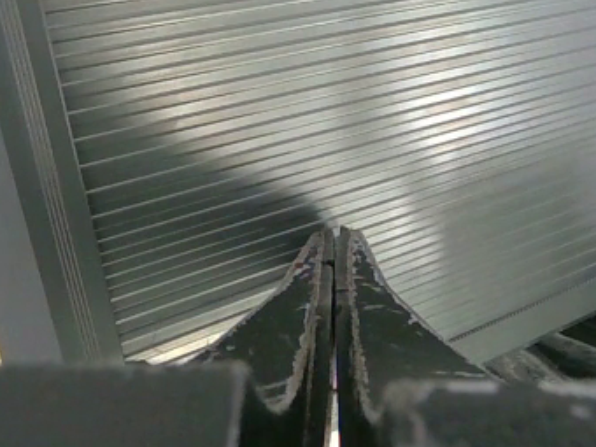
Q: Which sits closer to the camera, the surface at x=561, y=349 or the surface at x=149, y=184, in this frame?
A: The surface at x=149, y=184
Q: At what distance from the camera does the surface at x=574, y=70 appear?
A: 16.7cm
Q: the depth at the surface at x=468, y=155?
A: 16.1cm
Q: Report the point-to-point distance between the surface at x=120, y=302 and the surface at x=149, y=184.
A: 2.4cm
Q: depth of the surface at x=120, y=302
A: 13.5cm
